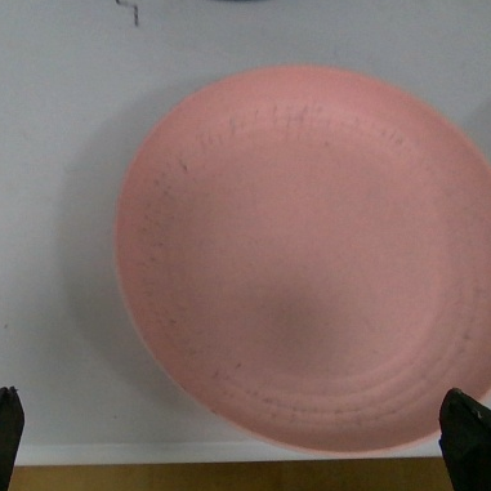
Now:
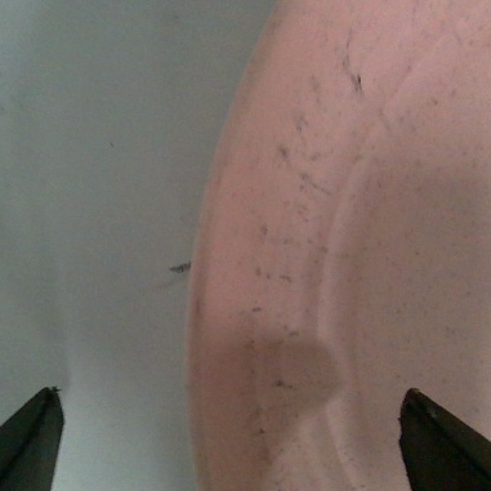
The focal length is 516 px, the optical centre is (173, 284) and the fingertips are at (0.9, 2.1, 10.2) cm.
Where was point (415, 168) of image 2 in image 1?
[206, 195]
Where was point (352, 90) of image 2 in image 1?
[182, 169]
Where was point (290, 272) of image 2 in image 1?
[155, 221]
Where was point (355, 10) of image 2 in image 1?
[181, 145]
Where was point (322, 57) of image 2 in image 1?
[171, 157]
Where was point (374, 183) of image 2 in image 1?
[191, 199]
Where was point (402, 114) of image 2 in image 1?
[202, 179]
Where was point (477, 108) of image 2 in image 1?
[229, 179]
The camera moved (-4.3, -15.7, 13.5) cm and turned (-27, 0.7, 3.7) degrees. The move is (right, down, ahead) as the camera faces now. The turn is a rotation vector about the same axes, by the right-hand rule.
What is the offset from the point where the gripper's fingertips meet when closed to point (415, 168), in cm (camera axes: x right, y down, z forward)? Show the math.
In image 1: (206, 195)
Lens distortion: small
Corrected for the turn = (206, 195) rotated by (27, -0.7, -3.7) degrees = (190, -104)
Shift in y = -104 - 168 = -272 px
Pixels from centre = -104 - 284 = -388 px
Depth = (focal length * move down - pixels from centre * move ahead) / shift = (516 * (-15.7) - (-388) * 13.5) / (-272) = (-8101.2 - (-5238)) / (-272) = -2863.2 / (-272) = 10.5 cm
Right of the camera = (x - centre x) * depth / focal length = (415 - 173) * 10.5 / 516 = 4.9 cm
Down from the camera = (y - centre y) * depth / focal length = (168 - 284) * 10.5 / 516 = -2.4 cm
From the fingertips = (right, down, depth) - fingertips = (4.9, -2.4, 10.5) - (0.9, 2.1, 10.2) = (4.0, -4.5, 0.3) cm
Between the fingers? no
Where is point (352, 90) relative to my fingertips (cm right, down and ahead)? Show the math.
In image 1: (182, 169)
Lens distortion: small
Corrected for the turn = (182, 169) rotated by (27, -0.7, -3.7) degrees = (158, -142)
Shift in y = -142 - 90 = -232 px
Pixels from centre = -142 - 284 = -426 px
Depth = (focal length * move down - pixels from centre * move ahead) / shift = (516 * (-15.7) - (-426) * 13.5) / (-232) = (-8101.2 - (-5751)) / (-232) = -2350.2 / (-232) = 10.1 cm
Right of the camera = (x - centre x) * depth / focal length = (352 - 173) * 10.1 / 516 = 3.5 cm
Down from the camera = (y - centre y) * depth / focal length = (90 - 284) * 10.1 / 516 = -3.8 cm
From the fingertips = (right, down, depth) - fingertips = (3.5, -3.8, 10.1) - (0.9, 2.1, 10.2) = (2.6, -5.9, -0.1) cm
Between the fingers? no
